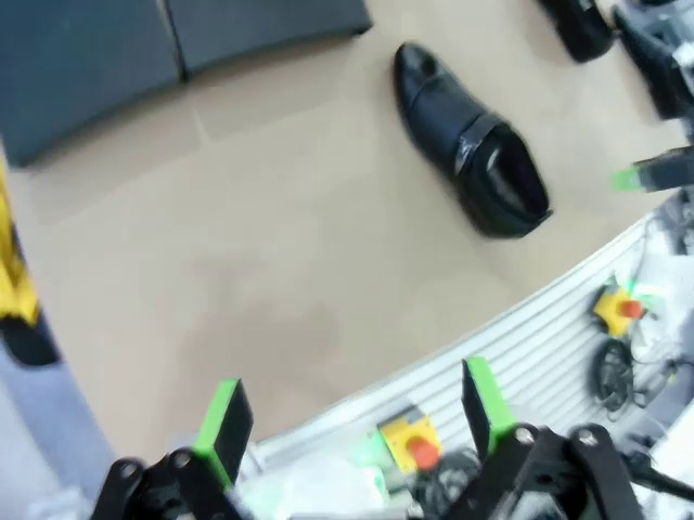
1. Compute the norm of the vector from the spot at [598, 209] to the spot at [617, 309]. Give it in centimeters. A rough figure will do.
Somewhere around 24 cm.
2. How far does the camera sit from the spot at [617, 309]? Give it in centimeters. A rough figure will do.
It's about 64 cm away.
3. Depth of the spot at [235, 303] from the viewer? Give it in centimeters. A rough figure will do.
It's 41 cm away.
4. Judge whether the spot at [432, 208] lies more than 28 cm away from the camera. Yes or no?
Yes.
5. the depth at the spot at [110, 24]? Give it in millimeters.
It's roughly 295 mm from the lens.
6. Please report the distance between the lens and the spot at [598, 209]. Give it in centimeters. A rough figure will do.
It's roughly 53 cm from the lens.
